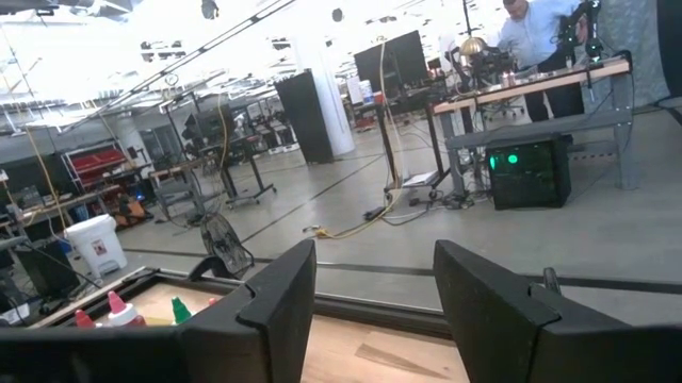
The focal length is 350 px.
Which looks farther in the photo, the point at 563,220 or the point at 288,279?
the point at 563,220

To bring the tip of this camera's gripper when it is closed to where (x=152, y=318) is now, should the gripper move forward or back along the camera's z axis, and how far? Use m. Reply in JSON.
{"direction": "forward", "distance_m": 0.476}

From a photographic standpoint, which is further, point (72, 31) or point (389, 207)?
point (72, 31)

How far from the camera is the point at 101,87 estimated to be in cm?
456.5

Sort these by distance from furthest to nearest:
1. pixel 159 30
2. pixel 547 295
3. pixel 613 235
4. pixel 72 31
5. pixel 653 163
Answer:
pixel 159 30 > pixel 72 31 > pixel 653 163 > pixel 613 235 > pixel 547 295

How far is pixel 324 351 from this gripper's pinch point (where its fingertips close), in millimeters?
324

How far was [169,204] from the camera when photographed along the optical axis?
16.345ft

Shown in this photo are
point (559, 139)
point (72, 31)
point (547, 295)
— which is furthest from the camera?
point (72, 31)

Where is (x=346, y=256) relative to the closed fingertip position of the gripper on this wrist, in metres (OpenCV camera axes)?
(0.017, 0.438, 2.382)

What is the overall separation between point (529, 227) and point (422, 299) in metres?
0.943

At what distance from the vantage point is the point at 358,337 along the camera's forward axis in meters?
0.395

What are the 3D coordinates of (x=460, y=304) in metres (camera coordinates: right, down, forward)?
(0.030, 0.028, 0.087)

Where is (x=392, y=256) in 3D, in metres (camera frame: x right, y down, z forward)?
(0.330, 0.424, 2.311)

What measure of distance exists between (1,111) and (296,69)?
3.600 meters

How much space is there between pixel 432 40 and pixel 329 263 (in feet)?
8.572

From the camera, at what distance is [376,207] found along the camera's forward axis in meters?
3.249

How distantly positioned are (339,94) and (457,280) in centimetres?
504.2

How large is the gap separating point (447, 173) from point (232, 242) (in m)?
1.977

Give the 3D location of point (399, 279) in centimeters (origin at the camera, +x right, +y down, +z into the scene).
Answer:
(32.8, 50.4, 203.2)

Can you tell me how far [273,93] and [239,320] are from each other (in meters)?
5.441

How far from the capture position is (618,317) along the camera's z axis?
1353 millimetres

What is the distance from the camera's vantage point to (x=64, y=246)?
3565mm

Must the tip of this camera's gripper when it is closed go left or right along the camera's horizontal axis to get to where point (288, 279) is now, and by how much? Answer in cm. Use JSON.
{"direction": "left", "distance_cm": 2.3}

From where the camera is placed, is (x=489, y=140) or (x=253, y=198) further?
(x=253, y=198)

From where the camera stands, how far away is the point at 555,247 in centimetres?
191.4

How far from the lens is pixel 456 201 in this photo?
285.8 cm

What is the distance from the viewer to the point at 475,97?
6.593 feet
